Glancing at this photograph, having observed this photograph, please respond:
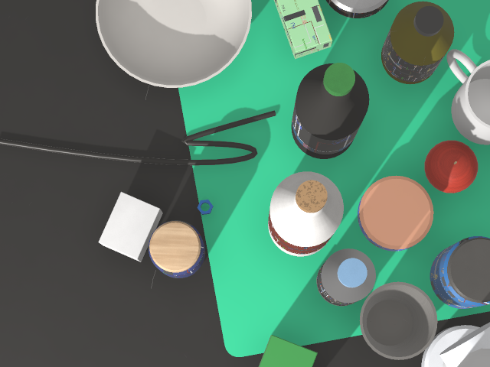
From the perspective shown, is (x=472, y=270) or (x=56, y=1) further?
(x=56, y=1)

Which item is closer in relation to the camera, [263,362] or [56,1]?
[263,362]

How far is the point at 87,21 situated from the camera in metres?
1.676

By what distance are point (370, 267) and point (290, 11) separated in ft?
1.082

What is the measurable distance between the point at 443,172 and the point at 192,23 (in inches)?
13.55

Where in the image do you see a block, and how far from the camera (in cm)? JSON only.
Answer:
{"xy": [130, 226], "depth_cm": 159.3}

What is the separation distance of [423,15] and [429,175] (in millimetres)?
210

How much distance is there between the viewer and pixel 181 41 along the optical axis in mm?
1668

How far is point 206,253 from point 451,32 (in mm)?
380

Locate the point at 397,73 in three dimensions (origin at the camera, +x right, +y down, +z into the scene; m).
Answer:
(0.176, -0.127, 1.626)

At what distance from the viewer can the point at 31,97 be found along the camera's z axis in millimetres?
1666

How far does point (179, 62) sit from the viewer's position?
1.663m

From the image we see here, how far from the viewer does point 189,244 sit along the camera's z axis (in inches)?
60.98

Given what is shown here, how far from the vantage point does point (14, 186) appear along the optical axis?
5.425 feet

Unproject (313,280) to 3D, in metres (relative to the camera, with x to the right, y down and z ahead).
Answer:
(0.079, 0.112, 1.638)

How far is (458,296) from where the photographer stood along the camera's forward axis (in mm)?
1512

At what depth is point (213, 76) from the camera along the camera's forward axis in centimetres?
162.0
